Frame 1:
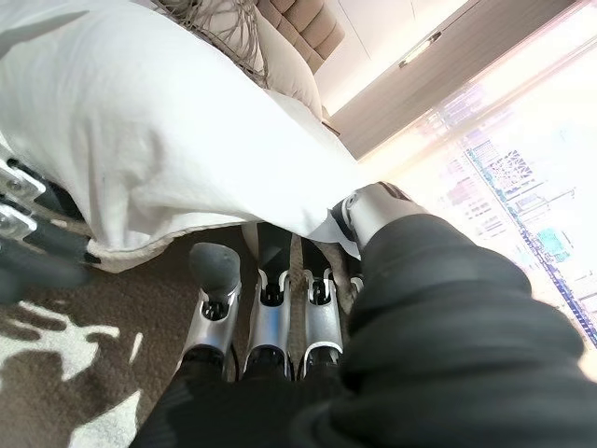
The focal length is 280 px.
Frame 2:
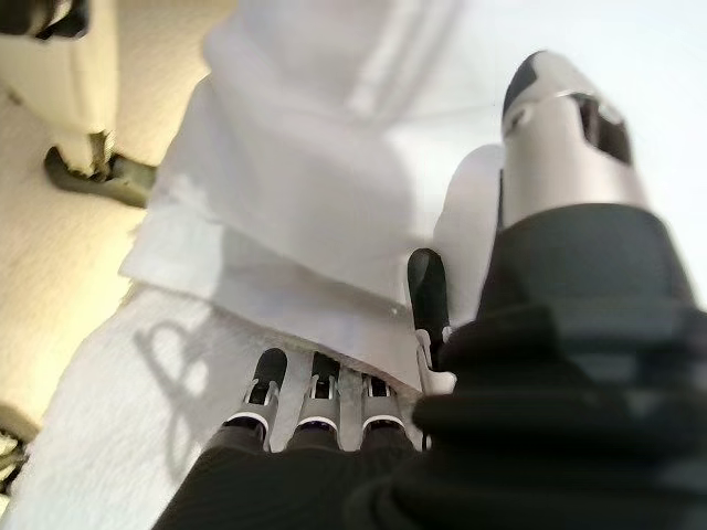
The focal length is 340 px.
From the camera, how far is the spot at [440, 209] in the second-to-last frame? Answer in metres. 2.72 meters
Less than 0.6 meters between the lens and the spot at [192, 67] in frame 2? Yes
